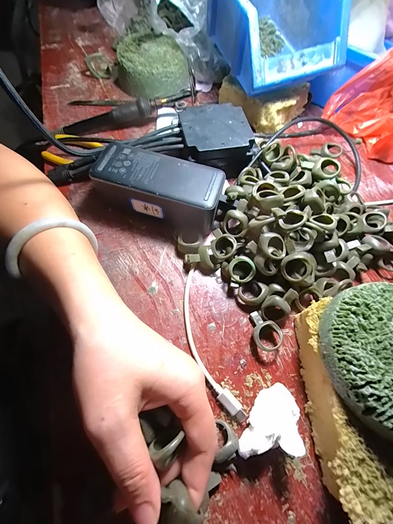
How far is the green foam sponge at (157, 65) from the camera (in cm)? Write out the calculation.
Edge pixels: (117, 65), (187, 65)
True size ≈ 10.7 cm
Size in the image = 187 - 117 = 70 px
Focal length ≈ 230 px
Depth = focal length * true size / size in the image = 230 * 10.7 / 70 = 35.2 cm
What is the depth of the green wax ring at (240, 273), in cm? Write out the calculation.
Edge pixels: (237, 256), (237, 286)
True size ≈ 2.9 cm
Size in the image = 286 - 256 = 30 px
Depth = focal length * true size / size in the image = 230 * 2.9 / 30 = 22.2 cm
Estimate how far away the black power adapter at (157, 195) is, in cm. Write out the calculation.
Edge pixels: (92, 165), (218, 207)
True size ≈ 14.3 cm
Size in the image = sqrt((218 - 92)^2 + (207 - 165)^2) = 133 px
Depth = focal length * true size / size in the image = 230 * 14.3 / 133 = 24.7 cm
